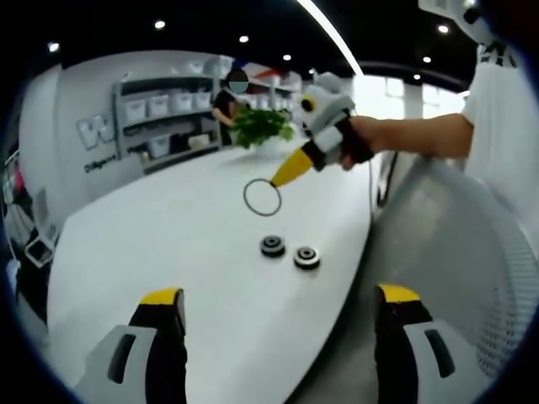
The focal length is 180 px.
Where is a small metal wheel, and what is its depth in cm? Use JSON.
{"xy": [272, 244], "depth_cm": 29.3}
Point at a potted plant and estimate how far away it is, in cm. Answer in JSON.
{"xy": [255, 126], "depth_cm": 83.8}
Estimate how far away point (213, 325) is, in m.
0.181
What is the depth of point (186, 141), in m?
2.196
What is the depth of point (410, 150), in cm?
23.3
